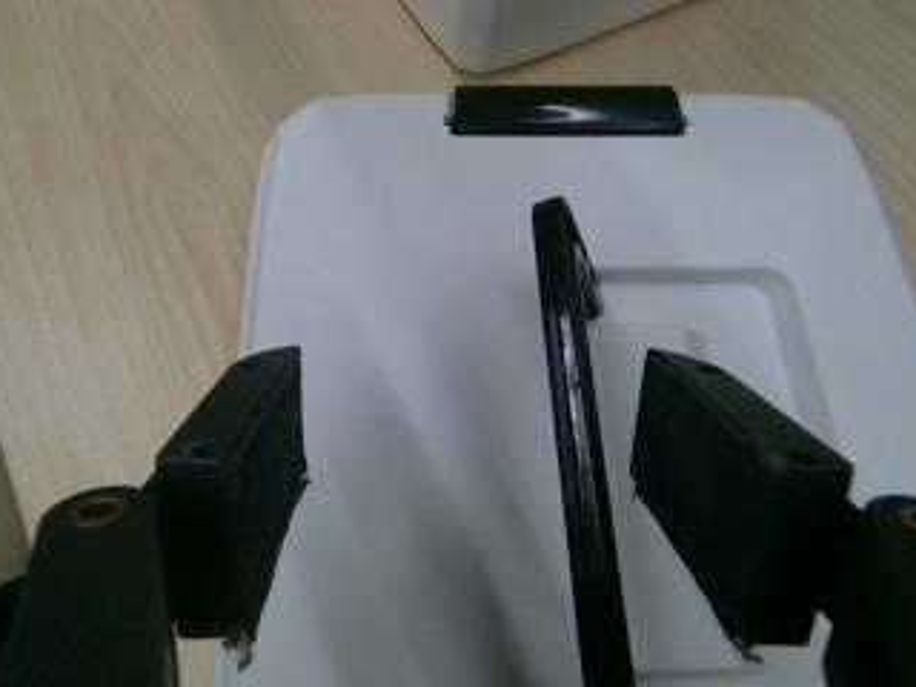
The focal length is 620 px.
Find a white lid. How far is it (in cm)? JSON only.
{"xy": [376, 259], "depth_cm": 16.8}
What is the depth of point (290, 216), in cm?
17.3
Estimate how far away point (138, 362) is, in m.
0.18
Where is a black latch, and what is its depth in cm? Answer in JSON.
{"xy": [565, 113], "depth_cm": 18.4}
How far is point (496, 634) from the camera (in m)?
0.14
